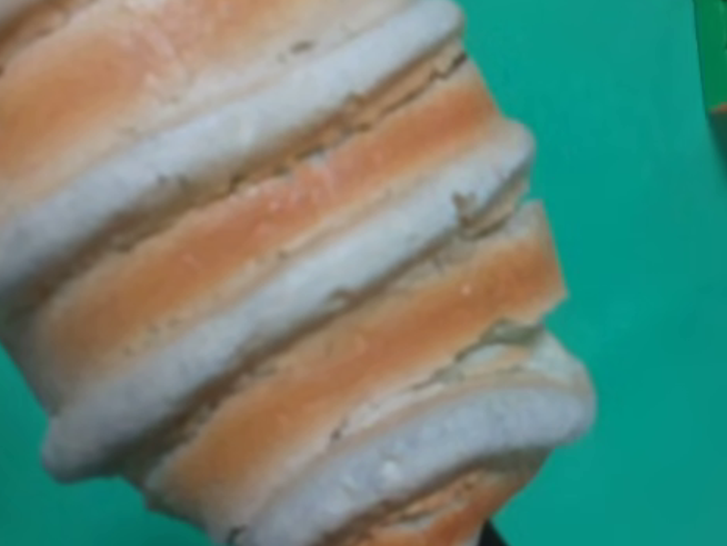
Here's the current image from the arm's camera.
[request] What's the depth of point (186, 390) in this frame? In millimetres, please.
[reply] Approx. 87 mm
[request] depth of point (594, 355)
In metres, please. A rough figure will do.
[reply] Approx. 0.35 m
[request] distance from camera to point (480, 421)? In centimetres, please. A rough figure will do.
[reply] Approx. 9 cm
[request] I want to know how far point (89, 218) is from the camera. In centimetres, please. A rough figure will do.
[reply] Approx. 8 cm
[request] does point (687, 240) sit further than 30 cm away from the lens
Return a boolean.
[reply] True
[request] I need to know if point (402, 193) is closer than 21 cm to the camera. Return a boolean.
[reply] True
